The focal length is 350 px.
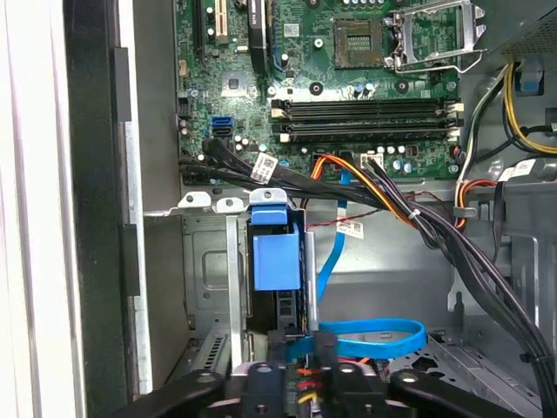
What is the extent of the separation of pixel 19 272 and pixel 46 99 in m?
0.164

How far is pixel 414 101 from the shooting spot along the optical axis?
296 mm

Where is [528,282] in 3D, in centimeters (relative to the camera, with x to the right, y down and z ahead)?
(17.1, 4.7, 23.2)

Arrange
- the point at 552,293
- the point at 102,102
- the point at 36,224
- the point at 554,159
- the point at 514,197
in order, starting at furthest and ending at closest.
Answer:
the point at 36,224
the point at 554,159
the point at 514,197
the point at 552,293
the point at 102,102

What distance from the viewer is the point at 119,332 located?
0.483 ft

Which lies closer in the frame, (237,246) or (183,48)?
(237,246)

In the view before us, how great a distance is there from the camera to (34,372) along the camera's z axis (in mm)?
326

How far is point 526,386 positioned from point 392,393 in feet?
0.629

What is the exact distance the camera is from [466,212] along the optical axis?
27.6 cm

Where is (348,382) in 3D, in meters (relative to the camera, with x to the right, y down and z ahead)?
(0.023, 0.053, 0.108)

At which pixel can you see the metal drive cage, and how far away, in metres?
(204, 270), 0.319 metres

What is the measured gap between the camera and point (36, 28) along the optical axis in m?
0.316

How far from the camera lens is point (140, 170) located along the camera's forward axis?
153mm

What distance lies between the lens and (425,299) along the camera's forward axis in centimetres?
32.5

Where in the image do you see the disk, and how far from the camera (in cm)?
(271, 261), 16.3 cm

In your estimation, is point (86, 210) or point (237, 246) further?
point (237, 246)

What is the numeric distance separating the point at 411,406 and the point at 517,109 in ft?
1.033

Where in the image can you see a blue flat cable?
(392, 349)

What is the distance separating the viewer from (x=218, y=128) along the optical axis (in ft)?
0.970

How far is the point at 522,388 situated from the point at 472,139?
19.6 cm
